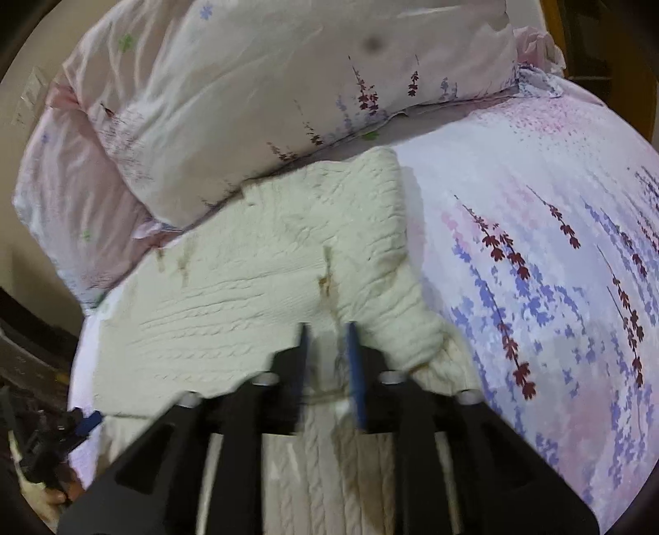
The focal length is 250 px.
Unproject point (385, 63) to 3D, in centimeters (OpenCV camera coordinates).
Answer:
(4.9, -17.4, 15.9)

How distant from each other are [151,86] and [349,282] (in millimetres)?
276

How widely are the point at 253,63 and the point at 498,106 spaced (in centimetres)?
25.5

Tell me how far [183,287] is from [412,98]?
0.302 metres

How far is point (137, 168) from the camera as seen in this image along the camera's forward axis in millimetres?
224

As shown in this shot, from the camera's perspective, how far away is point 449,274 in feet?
0.435

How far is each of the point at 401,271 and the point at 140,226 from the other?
40.6 cm

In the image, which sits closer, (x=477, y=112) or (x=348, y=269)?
(x=348, y=269)

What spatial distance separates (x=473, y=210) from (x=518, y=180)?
5.3 cm

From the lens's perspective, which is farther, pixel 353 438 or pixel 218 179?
pixel 218 179

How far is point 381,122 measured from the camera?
23.7 centimetres

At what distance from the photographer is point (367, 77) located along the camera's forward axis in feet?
0.558

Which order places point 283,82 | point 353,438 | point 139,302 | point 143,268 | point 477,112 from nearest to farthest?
point 353,438 < point 283,82 < point 477,112 < point 139,302 < point 143,268

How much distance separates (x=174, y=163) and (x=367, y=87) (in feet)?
0.678

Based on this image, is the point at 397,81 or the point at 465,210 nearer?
the point at 465,210

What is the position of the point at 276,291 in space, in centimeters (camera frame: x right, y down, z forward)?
(-3.2, 1.4, 15.7)

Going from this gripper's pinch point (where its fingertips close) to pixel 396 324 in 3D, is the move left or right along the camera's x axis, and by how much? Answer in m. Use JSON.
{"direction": "right", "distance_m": 0.030}

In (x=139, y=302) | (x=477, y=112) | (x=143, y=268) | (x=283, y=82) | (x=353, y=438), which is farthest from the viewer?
(x=143, y=268)

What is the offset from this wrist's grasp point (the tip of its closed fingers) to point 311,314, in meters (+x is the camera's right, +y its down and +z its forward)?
(-0.010, -0.011, 0.010)

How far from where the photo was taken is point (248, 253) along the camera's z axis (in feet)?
0.663

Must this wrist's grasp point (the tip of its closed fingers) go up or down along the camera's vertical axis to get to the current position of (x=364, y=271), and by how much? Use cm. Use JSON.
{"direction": "up", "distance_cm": 3.5}

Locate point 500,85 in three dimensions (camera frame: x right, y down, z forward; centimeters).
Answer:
(19.8, -21.0, 18.0)

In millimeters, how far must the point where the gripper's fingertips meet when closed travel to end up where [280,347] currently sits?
30

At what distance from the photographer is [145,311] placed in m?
0.245

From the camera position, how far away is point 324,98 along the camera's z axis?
0.609 feet

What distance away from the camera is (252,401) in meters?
0.066

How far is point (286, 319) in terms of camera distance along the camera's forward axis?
0.144m
